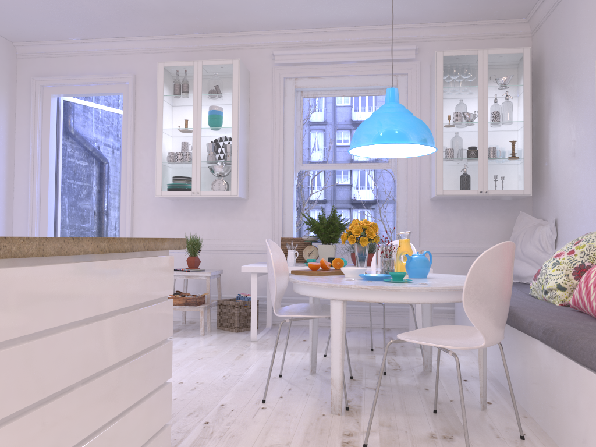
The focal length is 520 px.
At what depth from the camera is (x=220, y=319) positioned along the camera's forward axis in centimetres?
479

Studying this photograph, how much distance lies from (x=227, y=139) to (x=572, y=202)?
298 cm

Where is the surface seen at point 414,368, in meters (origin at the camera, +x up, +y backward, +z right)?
(-0.95, -3.40, 0.77)

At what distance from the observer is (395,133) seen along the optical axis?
3.06 m

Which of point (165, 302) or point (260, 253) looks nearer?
point (165, 302)

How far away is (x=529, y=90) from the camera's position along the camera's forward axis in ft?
14.8

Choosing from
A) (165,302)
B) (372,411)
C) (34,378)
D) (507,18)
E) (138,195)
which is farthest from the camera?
(138,195)

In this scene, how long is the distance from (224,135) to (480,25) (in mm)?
2658

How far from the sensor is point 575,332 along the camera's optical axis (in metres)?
2.04

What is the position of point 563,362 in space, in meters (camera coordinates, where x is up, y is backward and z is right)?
(-0.56, -2.07, 1.07)

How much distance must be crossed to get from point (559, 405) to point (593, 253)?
1099 mm

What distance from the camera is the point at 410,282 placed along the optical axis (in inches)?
102

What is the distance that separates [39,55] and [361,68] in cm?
348

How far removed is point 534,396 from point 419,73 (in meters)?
3.45

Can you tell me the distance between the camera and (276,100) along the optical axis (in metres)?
5.21

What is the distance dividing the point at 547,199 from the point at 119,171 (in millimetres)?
4860

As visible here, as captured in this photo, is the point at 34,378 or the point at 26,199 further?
the point at 26,199

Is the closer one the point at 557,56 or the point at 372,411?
the point at 372,411

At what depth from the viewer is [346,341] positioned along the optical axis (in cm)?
310

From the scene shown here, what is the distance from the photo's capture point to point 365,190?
8396 millimetres

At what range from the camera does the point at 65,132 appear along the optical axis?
5866mm

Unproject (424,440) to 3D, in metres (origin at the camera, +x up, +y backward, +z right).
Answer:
(-0.91, -2.18, 0.53)

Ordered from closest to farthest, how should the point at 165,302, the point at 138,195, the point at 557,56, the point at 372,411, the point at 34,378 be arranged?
the point at 34,378 → the point at 165,302 → the point at 372,411 → the point at 557,56 → the point at 138,195
